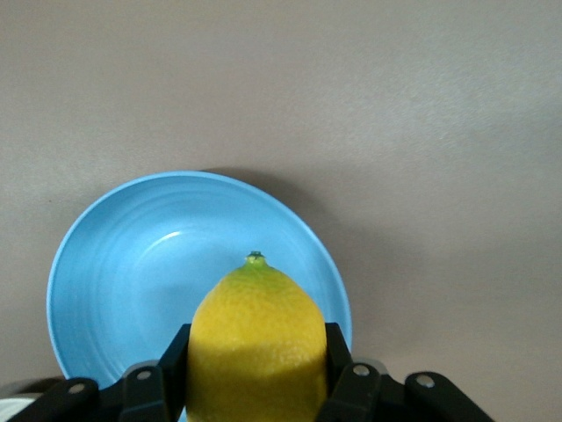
- Between the lemon and pixel (418, 160), what's closest to the camera?
- the lemon
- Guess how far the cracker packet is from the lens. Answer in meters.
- not found
